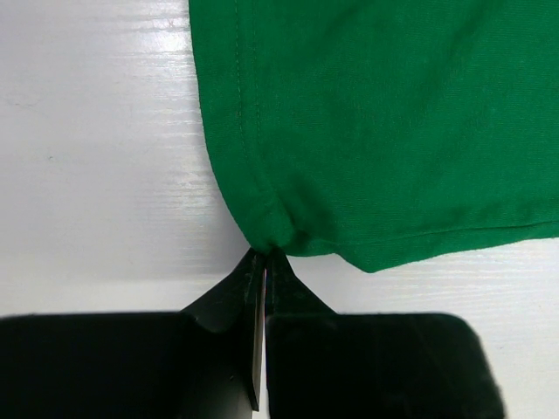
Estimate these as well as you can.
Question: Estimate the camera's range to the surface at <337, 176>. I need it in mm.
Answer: 137 millimetres

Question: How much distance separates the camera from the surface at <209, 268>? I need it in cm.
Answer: 15.6 centimetres

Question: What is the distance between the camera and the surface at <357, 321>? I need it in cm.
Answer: 3.3 centimetres

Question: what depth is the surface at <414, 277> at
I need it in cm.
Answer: 16.3 centimetres

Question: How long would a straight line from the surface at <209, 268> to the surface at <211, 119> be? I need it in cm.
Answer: 6.7 centimetres

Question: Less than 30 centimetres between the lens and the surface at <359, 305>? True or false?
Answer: true

